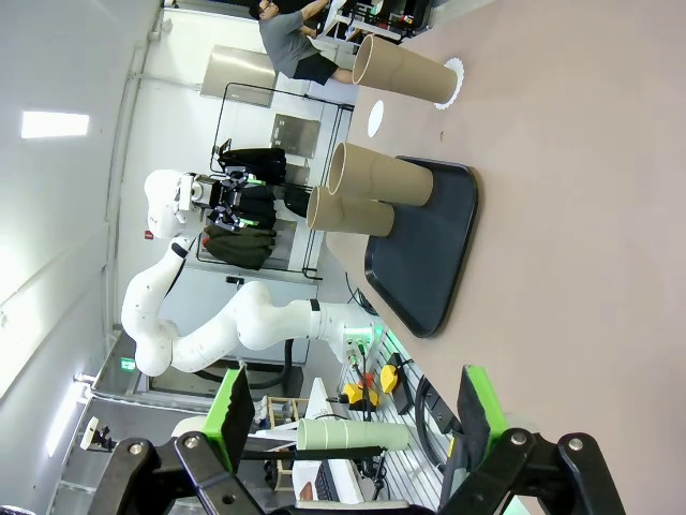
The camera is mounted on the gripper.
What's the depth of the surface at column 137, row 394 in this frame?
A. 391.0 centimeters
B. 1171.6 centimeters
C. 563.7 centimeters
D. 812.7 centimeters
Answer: A
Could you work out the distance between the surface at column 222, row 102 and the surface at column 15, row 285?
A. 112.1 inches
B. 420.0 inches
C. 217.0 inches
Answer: A
